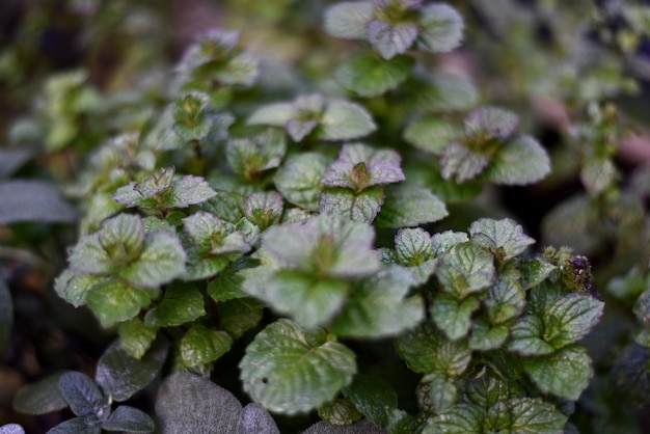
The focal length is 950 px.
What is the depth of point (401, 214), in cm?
41.2
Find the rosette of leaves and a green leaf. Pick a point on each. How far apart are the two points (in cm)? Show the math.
Rosette of leaves: pixel (120, 268), depth ≈ 36.6 cm
Green leaf: pixel (295, 368), depth ≈ 35.2 cm
Difference across the image ≈ 7.7 cm
Depth difference = 36.6 - 35.2 = 1.4 cm
Distance = √(difference across the image² + depth difference²) = √(7.7² + 1.4²) = 7.8 cm
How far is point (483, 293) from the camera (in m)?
0.362
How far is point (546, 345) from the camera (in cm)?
36.3
